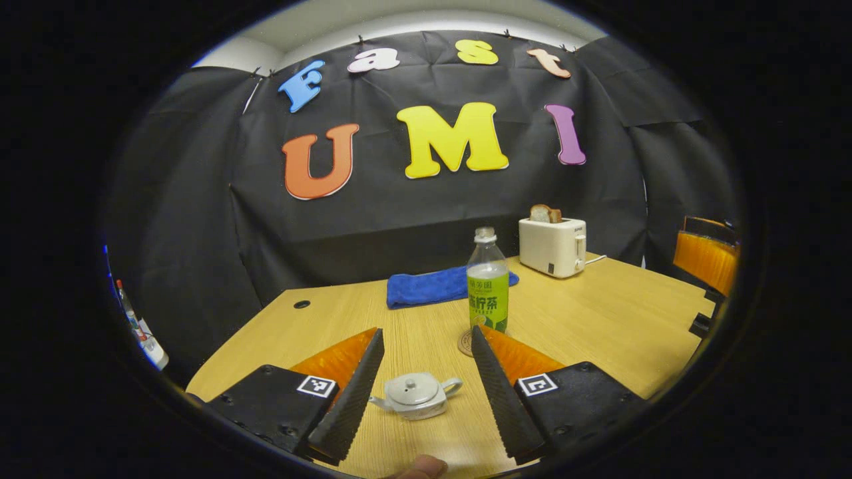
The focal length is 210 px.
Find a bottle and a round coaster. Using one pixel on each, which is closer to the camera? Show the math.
Bottle: at (486, 265), depth ≈ 25.0 cm
Round coaster: at (466, 336), depth ≈ 32.2 cm
Compare the depths: 25.0 < 32.2
Closer: bottle
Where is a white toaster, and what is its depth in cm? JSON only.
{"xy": [551, 241], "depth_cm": 46.3}
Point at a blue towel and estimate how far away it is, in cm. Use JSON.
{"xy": [439, 287], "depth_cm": 52.9}
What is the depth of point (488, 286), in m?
0.244
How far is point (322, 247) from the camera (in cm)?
65.6
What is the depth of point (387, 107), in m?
0.606
